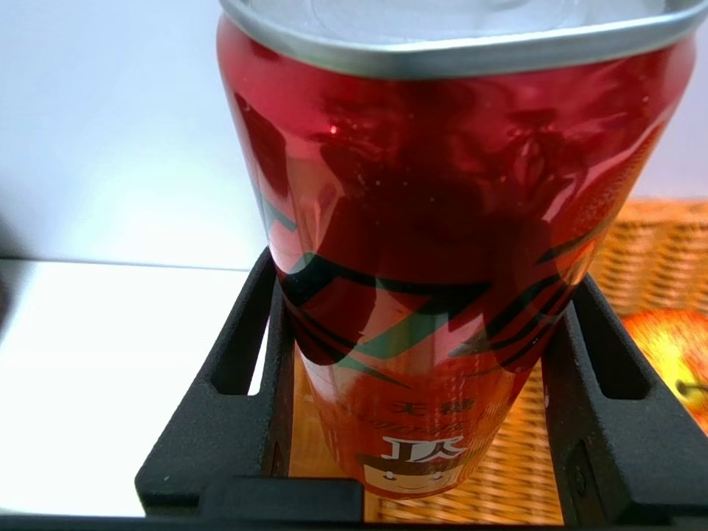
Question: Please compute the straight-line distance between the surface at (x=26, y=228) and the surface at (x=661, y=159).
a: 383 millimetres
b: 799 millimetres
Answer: a

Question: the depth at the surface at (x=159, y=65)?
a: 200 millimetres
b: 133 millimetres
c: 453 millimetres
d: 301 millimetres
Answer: a

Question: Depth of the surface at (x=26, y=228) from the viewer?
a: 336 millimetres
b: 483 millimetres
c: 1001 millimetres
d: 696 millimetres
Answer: a

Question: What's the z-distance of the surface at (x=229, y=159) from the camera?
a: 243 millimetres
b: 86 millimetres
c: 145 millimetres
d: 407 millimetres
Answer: a

